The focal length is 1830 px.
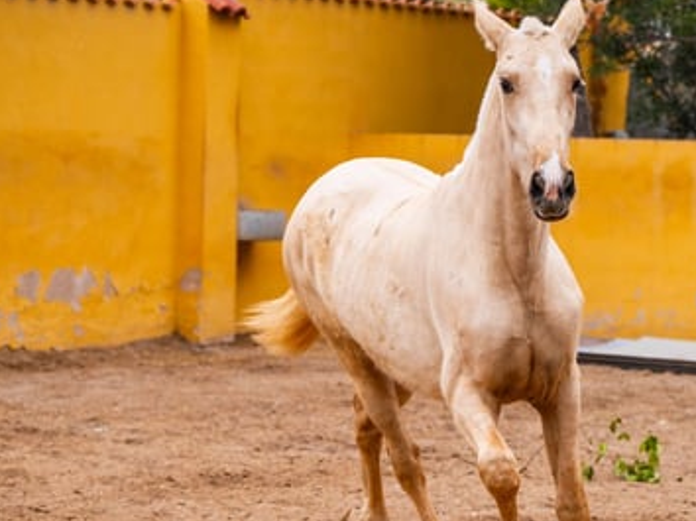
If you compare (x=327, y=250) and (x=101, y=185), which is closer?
(x=327, y=250)

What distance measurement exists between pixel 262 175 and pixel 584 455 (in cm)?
592

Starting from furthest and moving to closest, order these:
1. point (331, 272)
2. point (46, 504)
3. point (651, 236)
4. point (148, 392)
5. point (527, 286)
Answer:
point (651, 236) → point (148, 392) → point (46, 504) → point (331, 272) → point (527, 286)

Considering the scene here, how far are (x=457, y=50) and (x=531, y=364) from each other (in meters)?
11.7

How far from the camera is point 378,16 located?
52.5 ft

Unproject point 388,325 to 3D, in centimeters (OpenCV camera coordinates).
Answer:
(14, 22, 631)

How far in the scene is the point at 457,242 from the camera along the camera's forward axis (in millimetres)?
5764

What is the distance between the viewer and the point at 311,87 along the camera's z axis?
15232mm

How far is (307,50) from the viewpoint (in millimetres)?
15173

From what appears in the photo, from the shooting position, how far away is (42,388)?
11766 millimetres

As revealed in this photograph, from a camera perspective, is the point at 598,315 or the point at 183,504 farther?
the point at 598,315

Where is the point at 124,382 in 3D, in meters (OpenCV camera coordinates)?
(-1.47, 0.81, 12.14)

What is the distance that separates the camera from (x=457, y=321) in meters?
5.66

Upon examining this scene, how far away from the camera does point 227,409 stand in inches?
438

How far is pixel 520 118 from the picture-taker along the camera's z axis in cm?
513

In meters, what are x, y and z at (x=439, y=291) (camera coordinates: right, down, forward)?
(0.29, 0.10, 5.84)

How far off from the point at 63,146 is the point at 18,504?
17.9ft

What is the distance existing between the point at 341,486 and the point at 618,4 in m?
7.33

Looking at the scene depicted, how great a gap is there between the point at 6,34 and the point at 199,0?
69.4 inches

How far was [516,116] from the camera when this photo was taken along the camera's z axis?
5.16 metres

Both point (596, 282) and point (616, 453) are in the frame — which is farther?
point (596, 282)

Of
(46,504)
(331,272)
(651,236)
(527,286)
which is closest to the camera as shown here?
(527,286)

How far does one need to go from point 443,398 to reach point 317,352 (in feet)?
26.8
